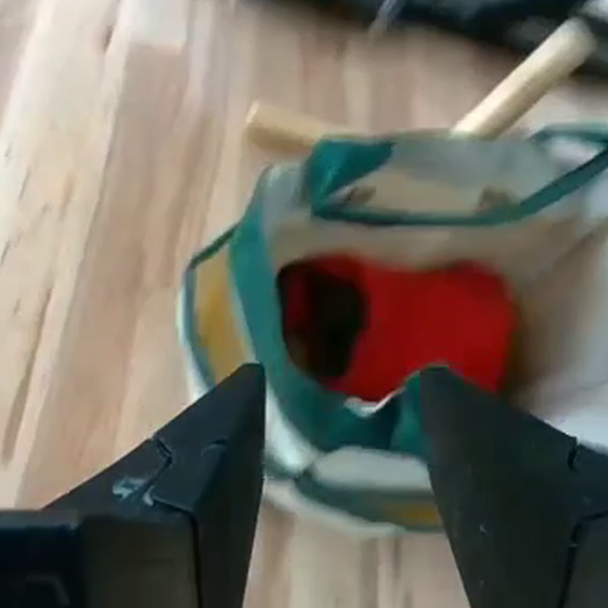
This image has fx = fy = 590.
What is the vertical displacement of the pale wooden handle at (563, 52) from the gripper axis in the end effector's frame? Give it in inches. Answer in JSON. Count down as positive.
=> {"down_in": -2.7}
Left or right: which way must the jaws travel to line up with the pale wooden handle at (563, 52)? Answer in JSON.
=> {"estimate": "right"}
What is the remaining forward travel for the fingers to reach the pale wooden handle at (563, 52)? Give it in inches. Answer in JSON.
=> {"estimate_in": 7.0}
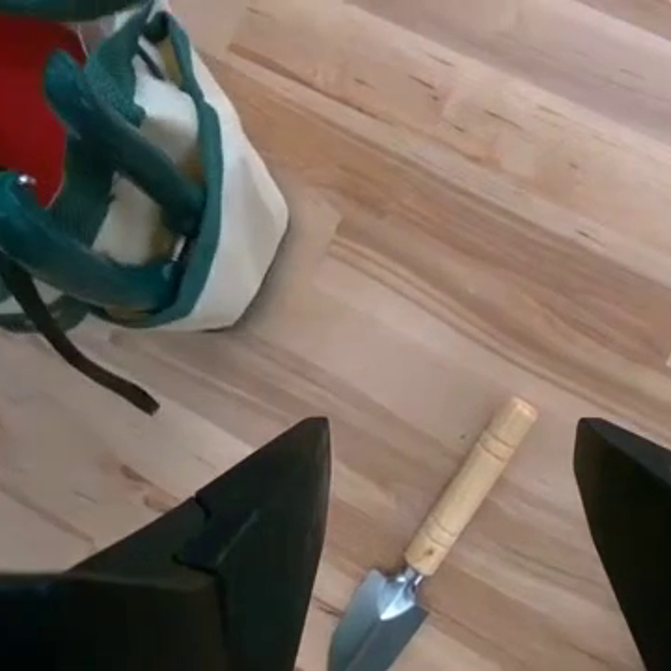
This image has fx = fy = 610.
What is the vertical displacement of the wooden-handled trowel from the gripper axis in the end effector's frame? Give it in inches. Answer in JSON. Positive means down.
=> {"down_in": 6.6}
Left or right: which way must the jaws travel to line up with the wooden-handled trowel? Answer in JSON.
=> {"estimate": "left"}
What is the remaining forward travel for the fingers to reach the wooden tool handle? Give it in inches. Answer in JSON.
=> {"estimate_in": 5.2}
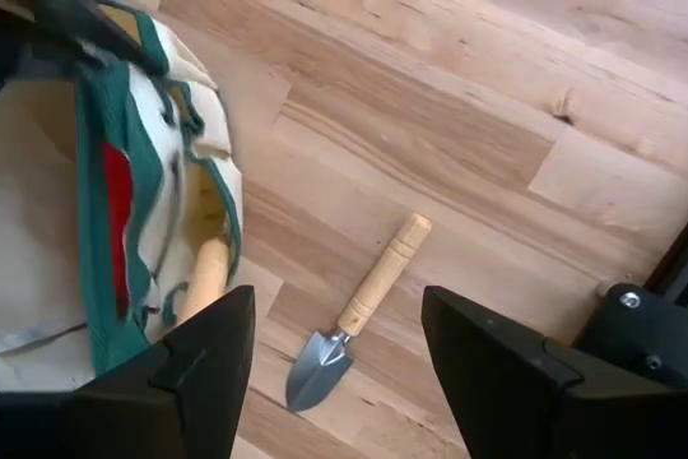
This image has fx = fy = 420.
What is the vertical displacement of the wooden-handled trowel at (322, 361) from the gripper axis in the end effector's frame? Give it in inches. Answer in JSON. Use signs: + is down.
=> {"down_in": 5.2}
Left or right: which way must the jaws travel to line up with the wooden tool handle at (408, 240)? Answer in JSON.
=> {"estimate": "right"}
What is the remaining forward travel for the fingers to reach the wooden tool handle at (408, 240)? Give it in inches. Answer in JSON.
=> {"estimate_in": 5.8}
